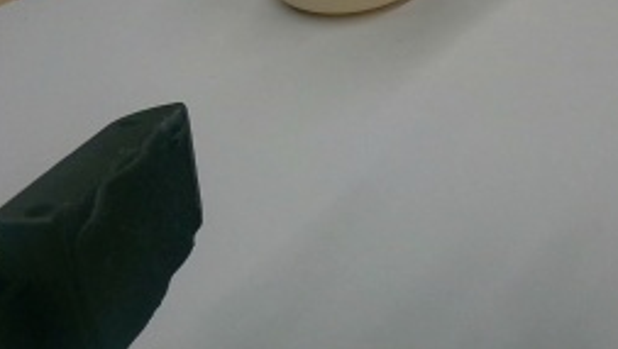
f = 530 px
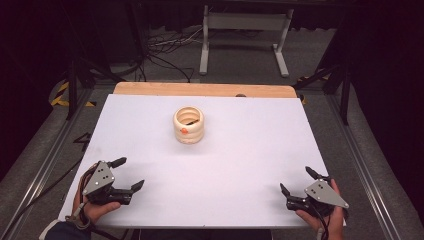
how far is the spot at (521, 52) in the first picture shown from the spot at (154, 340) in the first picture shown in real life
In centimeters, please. 19 cm
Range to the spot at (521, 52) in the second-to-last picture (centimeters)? 23 cm
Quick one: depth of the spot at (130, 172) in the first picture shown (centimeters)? 8 cm
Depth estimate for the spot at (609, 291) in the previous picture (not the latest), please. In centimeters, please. 15 cm
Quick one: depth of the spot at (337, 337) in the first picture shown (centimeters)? 16 cm
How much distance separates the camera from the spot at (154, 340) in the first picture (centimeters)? 18 cm
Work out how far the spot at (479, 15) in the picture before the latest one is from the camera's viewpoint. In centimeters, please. 26 cm
